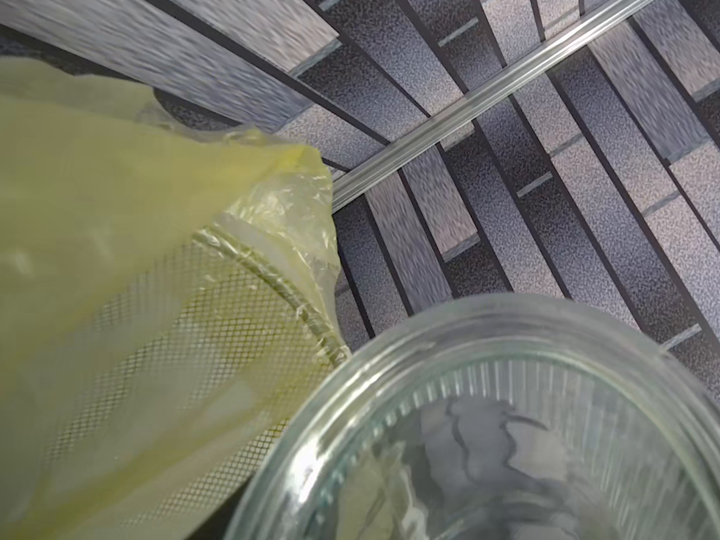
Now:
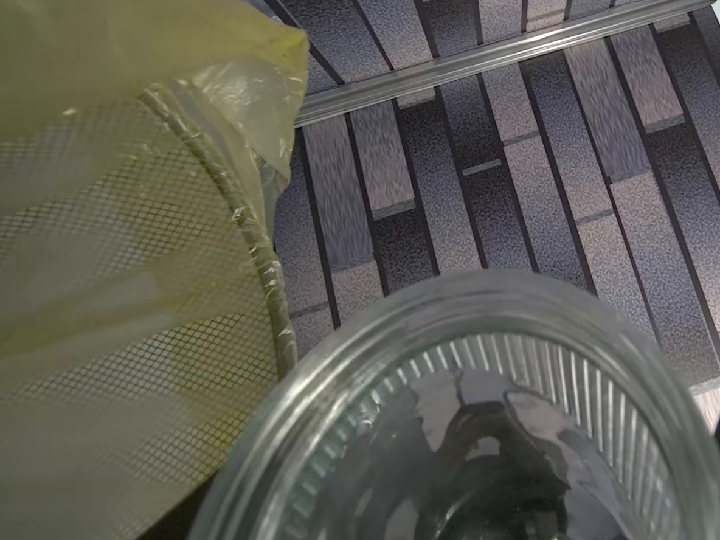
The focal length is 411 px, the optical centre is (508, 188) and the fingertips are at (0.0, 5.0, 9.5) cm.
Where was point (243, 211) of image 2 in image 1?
[304, 308]
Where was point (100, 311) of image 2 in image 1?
[211, 424]
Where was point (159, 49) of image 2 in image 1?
[156, 225]
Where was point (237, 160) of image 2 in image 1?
[289, 263]
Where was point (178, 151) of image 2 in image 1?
[237, 271]
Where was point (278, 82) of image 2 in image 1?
[304, 185]
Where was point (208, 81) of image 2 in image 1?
[242, 207]
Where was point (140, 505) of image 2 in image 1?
out of view
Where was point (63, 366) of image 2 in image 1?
[194, 478]
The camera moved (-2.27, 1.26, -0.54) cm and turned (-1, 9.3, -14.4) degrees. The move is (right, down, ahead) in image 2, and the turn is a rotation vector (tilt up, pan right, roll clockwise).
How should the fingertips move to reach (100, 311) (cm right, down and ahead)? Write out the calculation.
In image 1: (211, 424)
Lens distortion: small
Corrected for the turn = (211, 424) rotated by (1, -9.3, 14.4) degrees = (39, 349)
Parallax in x = 39 − 100 = -61 px
Pixels from centre = 39 − 508 = -469 px
Depth = (focal length × move right − pixels from centre × move ahead) / parallax = (411 × (-2.27) − (-469) × (-0.54)) / (-61) = (-932.97 − 253.26) / (-61) = -1186.23 / (-61) = 19.4 cm
Right of the camera ≈ -19.4 cm
Down from the camera ≈ 5.5 cm
Offset = (right, down, depth) − fingertips = (-19.4, 5.5, 19.4) − (0.0, 5.0, 9.5) = (-19.4, 0.5, 9.9) cm
Would the fingertips close on that exact spot? no
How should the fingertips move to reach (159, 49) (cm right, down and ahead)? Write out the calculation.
In image 1: (156, 225)
Lens distortion: small
Corrected for the turn = (156, 225) rotated by (1, -9.3, 14.4) degrees = (24, 110)
Parallax in x = 24 − 159 = -135 px
Pixels from centre = 24 − 508 = -484 px
Depth = (focal length × move right − pixels from centre × move ahead) / parallax = (411 × (-2.27) − (-484) × (-0.54)) / (-135) = (-932.97 − 261.36) / (-135) = -1194.33 / (-135) = 8.8 cm
Right of the camera ≈ -7.5 cm
Down from the camera ≈ -2.8 cm
Offset = (right, down, depth) − fingertips = (-7.5, -2.8, 8.8) − (0.0, 5.0, 9.5) = (-7.5, -7.8, -0.7) cm
Would the fingertips close on that exact spot? no
